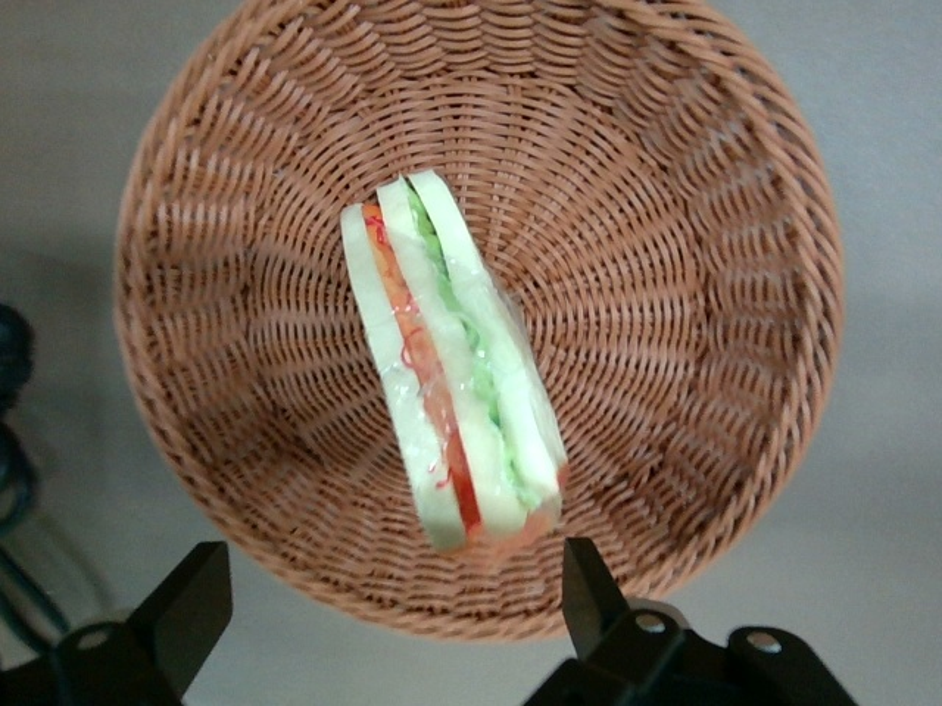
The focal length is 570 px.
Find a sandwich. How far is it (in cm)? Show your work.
Location: (451, 374)
Endpoints: (381, 383), (526, 341)
Size in the image = √((526 - 381)² + (383 - 341)²) = 151 px
Physical size ≈ 5.3 cm
Distance = focal length × physical size / size in the image = 570 × 5.3 / 151 = 20.0 cm
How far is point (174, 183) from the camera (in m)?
0.225
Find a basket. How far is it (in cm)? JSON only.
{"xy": [221, 293], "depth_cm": 26.4}
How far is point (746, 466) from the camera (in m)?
0.240
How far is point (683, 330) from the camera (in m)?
0.262
